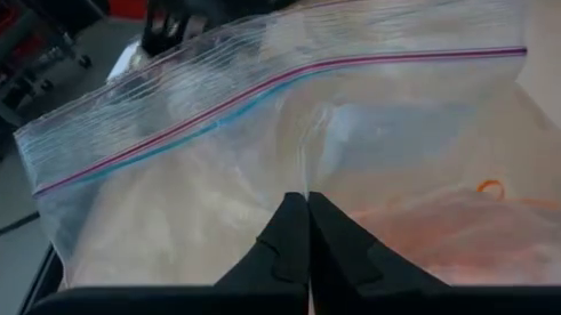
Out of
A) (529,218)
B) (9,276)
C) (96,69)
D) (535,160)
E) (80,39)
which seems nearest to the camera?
(529,218)

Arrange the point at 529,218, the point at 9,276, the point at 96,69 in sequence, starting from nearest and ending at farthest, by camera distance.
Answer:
the point at 529,218
the point at 9,276
the point at 96,69

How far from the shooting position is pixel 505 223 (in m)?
0.22

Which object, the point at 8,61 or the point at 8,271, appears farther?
the point at 8,61

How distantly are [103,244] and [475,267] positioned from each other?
367mm

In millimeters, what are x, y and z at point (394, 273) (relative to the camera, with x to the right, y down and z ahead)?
(19, 19, 63)

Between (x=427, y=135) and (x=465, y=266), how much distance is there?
106mm

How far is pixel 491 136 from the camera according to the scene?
0.849ft

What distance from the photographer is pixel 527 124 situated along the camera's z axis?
0.25m

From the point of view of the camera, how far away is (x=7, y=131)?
3.34 metres

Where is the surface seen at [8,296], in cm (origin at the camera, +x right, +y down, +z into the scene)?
(-131.2, 66.8, 177.9)

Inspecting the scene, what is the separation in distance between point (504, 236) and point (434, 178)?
0.06 meters

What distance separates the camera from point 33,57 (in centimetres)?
364.3

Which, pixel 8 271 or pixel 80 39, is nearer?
pixel 8 271

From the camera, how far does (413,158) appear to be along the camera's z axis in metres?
0.28

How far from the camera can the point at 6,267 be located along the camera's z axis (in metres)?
1.97

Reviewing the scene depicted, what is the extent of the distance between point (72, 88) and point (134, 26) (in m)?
0.84

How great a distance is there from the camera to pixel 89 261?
0.40m

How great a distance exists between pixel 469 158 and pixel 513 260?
0.256 feet

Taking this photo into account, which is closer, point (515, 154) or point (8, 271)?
point (515, 154)

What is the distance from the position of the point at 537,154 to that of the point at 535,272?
0.08 metres

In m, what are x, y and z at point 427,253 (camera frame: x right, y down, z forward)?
(0.089, 0.058, 0.226)

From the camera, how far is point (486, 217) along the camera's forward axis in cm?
22.5
